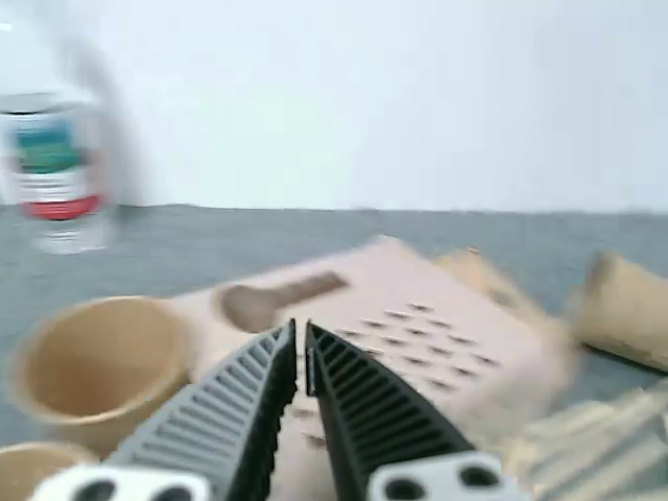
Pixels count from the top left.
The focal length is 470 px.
Which object, pixel <129, 350> or pixel <365, 103>, has more distance to the camera?
(A) pixel <129, 350> (B) pixel <365, 103>
B
What's the camera depth reading for pixel <644, 47>?
(A) 397 mm (B) 776 mm
A
Give me the range from the camera to pixel <349, 26>.
(A) 385 mm (B) 172 mm (C) 115 mm (D) 257 mm
A
Depth-wise, which is further back, pixel <180, 240> or pixel <352, 449>?
(A) pixel <352, 449> (B) pixel <180, 240>
B
I want to know how far pixel <196, 414> is from the camera.
(A) 367 mm (B) 45 mm (C) 183 mm (D) 91 mm
D
Quick check: how far is pixel <129, 350> from pixel <349, 26>?
(A) 154 mm (B) 574 mm (C) 297 mm
C
what is distance between pixel <365, 103> and pixel <352, 449>
(A) 259 mm (B) 372 mm
B
